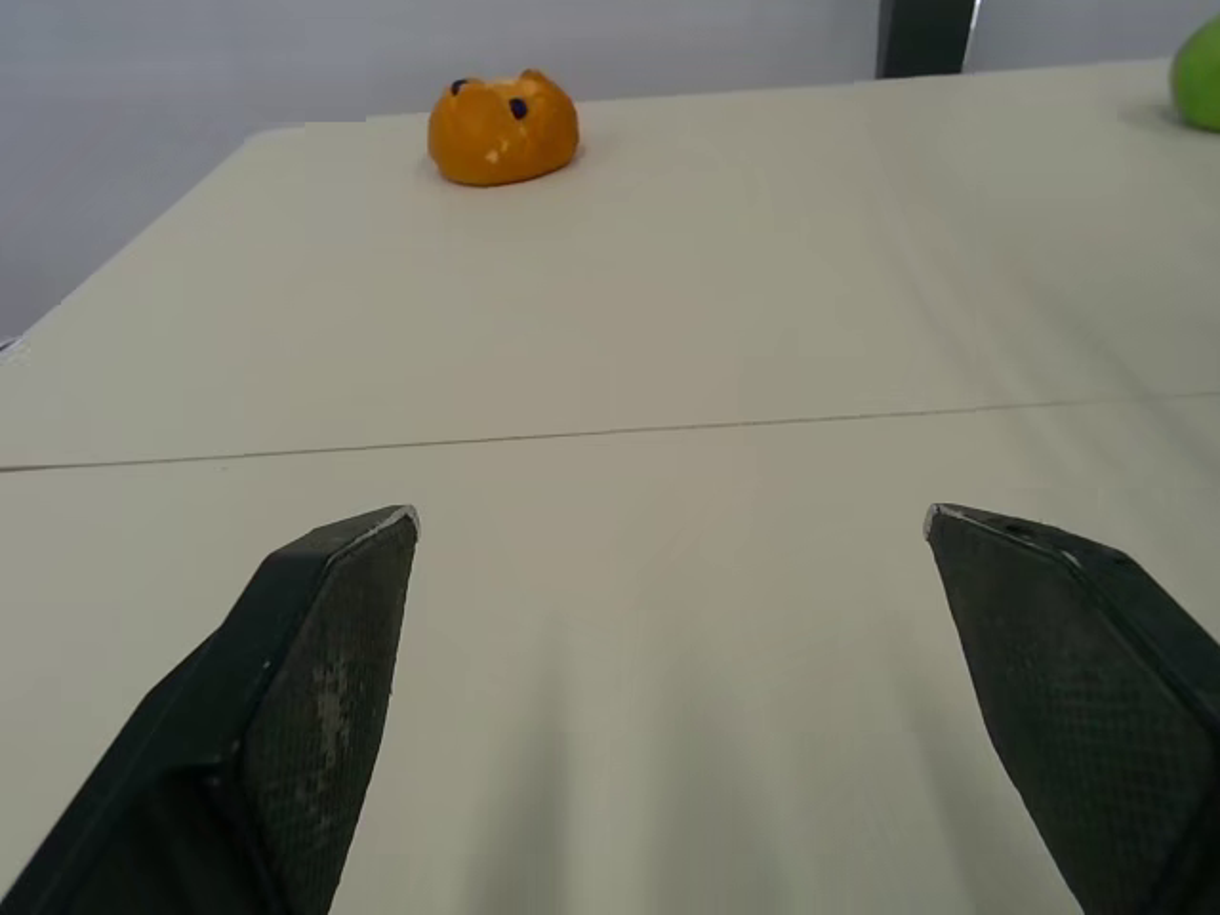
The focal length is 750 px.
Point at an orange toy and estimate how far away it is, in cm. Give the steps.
Location: (504, 130)
Endpoints: (428, 139), (578, 119)
Span in the image = sqrt((578 - 428)**2 + (139 - 119)**2) = 151 px
True span ~ 8.5 cm
Depth = focal length * true span / span in the image = 750 * 8.5 / 151 = 42.2 cm
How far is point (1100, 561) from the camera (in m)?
0.074
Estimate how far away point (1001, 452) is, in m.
0.213
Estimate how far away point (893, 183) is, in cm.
37.9
